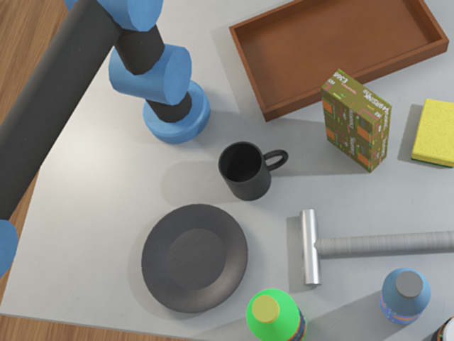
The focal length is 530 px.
**Question:** How far is the mug at (247, 166) from me, looking through this camera?
**Answer:** About 87.2 cm

**Question:** What's the length of the vector from the bottle at (404, 295) to the mug at (247, 166)?
**Answer:** About 34.8 cm

**Question:** what depth is the tray at (329, 42) at
**Answer:** About 92.9 cm

**Question:** I want to know how far the tray at (329, 42) is from the spot at (125, 24).
**Answer:** About 40.7 cm

**Question:** Not the pixel distance, the real one: how far is the spot at (165, 263) from the spot at (405, 288)?
**Answer:** About 37.9 cm

**Question:** Estimate depth: the bottle at (404, 295).
**Answer:** About 60.7 cm

